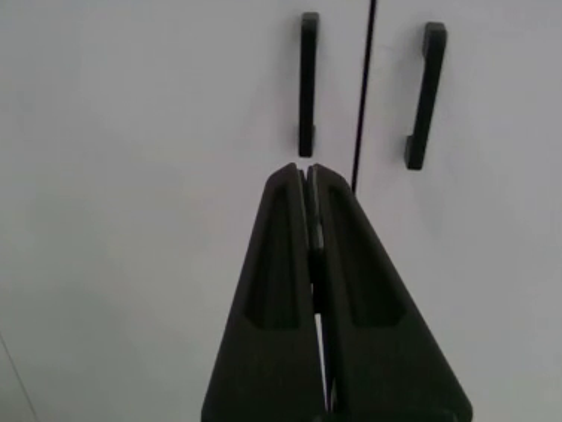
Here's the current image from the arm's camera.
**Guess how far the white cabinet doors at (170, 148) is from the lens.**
I'd say 0.399 metres.

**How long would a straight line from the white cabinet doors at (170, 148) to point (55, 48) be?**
That's roughly 0.114 metres.

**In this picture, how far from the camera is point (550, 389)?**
I'd estimate 0.497 metres.

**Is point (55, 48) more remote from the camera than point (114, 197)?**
Nope.

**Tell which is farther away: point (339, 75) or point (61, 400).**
Point (61, 400), I'd say.

